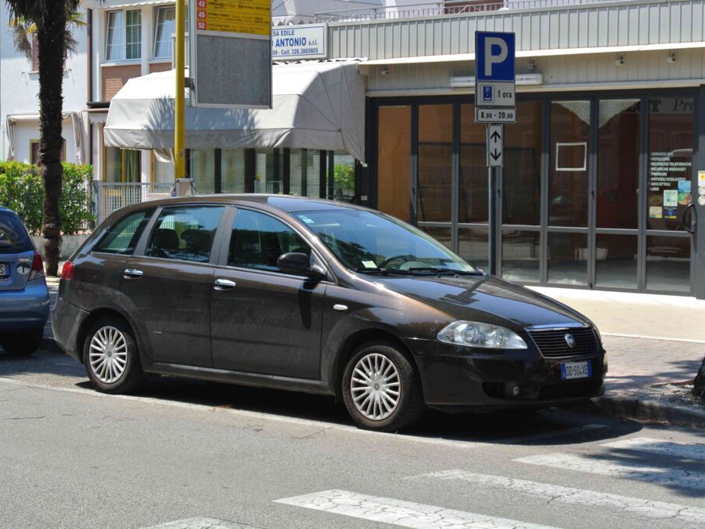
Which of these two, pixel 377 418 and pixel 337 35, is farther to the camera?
pixel 337 35

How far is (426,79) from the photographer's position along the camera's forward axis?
19081mm

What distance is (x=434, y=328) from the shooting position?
8196mm

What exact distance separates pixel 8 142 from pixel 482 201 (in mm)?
16844

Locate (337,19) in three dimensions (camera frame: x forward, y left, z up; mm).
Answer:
(20264, 252, 4209)

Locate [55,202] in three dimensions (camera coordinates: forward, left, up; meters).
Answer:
(20.16, 5.09, 1.06)

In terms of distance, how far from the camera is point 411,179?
63.8ft

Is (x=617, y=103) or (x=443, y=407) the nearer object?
(x=443, y=407)

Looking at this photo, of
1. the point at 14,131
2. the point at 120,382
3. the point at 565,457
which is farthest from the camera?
the point at 14,131

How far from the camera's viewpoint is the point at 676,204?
17.0 meters

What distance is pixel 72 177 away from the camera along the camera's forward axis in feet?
77.5

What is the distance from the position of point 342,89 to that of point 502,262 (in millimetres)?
3809

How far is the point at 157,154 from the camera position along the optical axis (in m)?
21.3

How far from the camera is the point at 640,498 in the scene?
662 centimetres

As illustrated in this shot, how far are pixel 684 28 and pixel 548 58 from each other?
209cm

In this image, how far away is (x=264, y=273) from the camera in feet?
29.8

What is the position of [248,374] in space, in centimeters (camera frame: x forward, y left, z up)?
(911, 81, -85)

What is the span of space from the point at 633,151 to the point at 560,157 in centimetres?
120

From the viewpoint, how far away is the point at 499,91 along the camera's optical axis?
37.4ft

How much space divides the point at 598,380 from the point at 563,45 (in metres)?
9.99

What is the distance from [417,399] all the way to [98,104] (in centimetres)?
2177

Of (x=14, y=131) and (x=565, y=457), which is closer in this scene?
(x=565, y=457)

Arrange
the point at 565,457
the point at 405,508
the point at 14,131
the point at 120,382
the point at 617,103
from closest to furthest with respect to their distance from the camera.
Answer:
the point at 405,508
the point at 565,457
the point at 120,382
the point at 617,103
the point at 14,131
